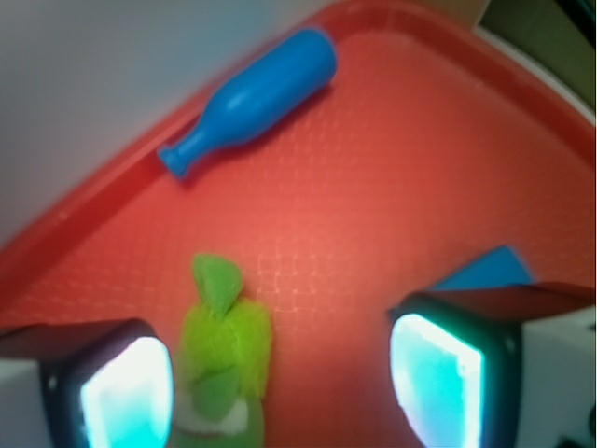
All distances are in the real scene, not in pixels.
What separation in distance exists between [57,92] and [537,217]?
0.770 feet

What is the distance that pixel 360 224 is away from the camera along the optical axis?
0.15 m

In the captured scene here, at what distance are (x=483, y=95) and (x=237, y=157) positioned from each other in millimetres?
154

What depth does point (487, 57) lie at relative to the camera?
0.17 m

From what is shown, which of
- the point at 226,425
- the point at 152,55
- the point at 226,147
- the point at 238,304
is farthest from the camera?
the point at 226,147

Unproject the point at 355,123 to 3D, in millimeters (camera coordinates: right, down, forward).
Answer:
(41, -59, 172)

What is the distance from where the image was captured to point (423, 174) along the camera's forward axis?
0.529ft

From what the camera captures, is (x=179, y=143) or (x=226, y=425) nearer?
(x=226, y=425)

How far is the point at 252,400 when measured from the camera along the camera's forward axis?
0.10 metres

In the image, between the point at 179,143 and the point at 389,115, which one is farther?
the point at 389,115

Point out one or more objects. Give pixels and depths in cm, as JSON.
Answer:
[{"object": "green animal", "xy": [223, 364], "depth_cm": 10.0}]

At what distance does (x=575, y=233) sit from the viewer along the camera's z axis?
148 mm

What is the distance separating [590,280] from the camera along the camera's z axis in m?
0.14

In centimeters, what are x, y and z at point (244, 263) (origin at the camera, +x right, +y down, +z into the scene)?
(-1.9, 1.7, 14.8)

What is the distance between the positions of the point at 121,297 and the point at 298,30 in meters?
0.18

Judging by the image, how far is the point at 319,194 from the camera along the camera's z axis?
0.520 ft

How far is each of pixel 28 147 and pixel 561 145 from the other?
0.28 metres

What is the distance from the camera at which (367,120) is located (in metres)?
0.17
